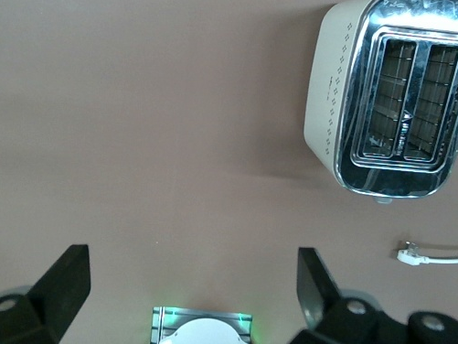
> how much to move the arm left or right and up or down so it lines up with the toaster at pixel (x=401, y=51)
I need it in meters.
Right: 0.23 meters; up: 0.12 meters.
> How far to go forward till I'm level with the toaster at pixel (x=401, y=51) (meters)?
0.27 meters.
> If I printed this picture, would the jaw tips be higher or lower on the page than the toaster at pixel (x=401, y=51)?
Lower.
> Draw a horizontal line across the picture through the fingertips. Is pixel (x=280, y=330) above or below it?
Below.
